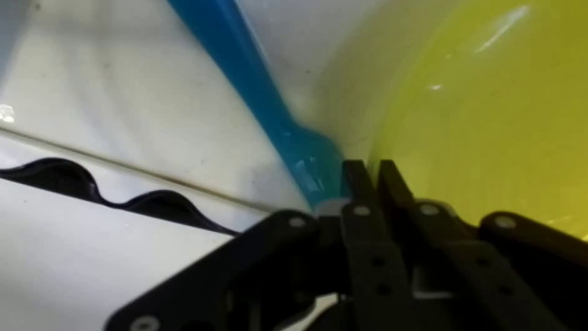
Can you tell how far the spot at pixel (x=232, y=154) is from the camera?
Approx. 7.6 in.
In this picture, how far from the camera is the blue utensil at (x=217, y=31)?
Approx. 6.6 in.
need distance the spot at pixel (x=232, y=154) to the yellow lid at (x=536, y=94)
Approx. 4.7 in.
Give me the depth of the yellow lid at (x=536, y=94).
Approx. 6.8 in.
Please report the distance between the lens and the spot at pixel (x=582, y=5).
Approx. 6.3 in.
